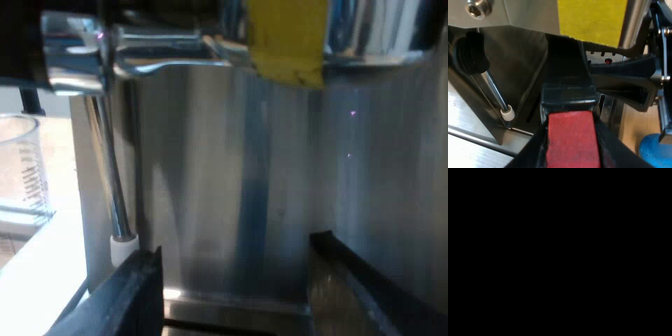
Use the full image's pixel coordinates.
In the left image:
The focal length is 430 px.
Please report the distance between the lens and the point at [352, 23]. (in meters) 0.082
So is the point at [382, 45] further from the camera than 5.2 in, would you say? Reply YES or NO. NO
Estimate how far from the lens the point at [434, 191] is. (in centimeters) 17.2
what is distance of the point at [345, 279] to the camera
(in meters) 0.092
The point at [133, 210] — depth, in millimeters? 194
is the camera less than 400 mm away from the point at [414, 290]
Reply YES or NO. YES
